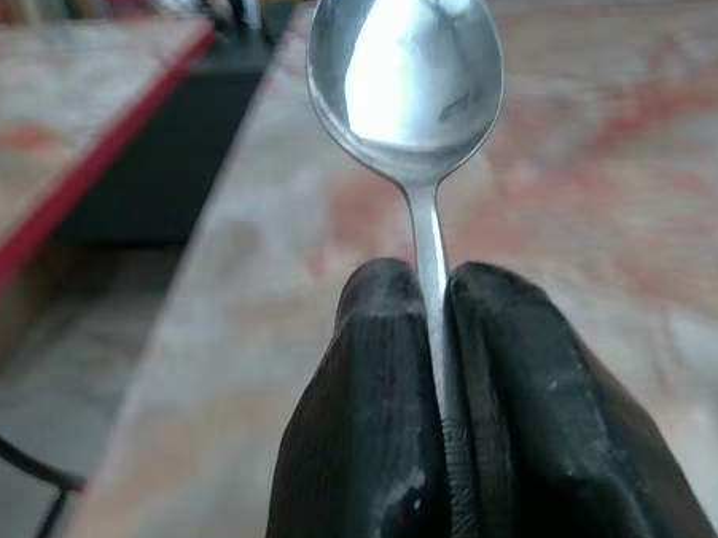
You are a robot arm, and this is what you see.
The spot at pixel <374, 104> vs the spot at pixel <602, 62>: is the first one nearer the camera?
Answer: Yes.
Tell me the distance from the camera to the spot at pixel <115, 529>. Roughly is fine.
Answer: About 0.19 m.
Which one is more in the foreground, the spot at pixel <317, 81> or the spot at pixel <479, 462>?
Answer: The spot at pixel <479, 462>.
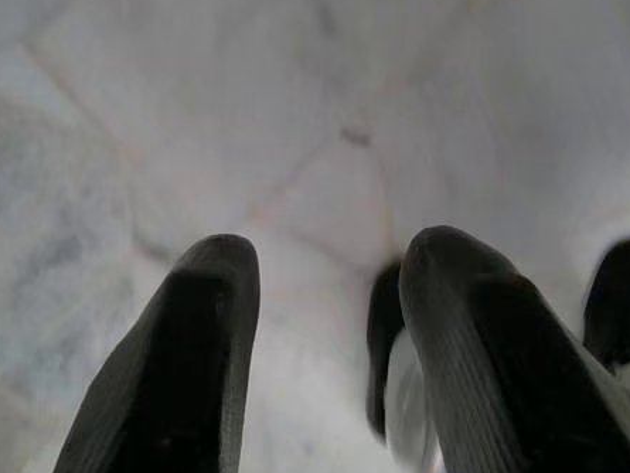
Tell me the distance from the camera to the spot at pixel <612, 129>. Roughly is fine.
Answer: About 0.64 m.
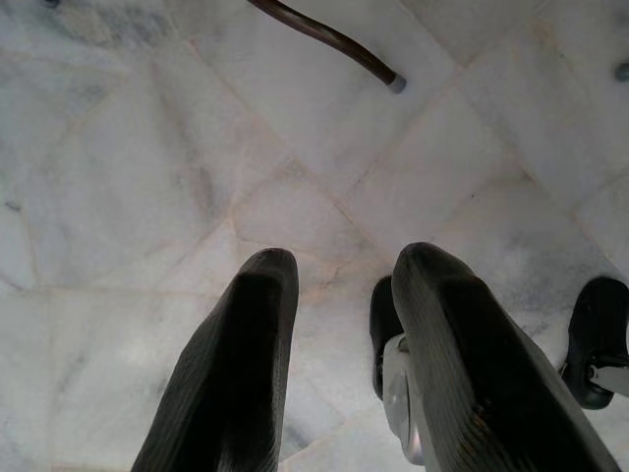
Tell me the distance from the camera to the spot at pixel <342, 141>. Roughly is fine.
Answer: About 0.66 m.
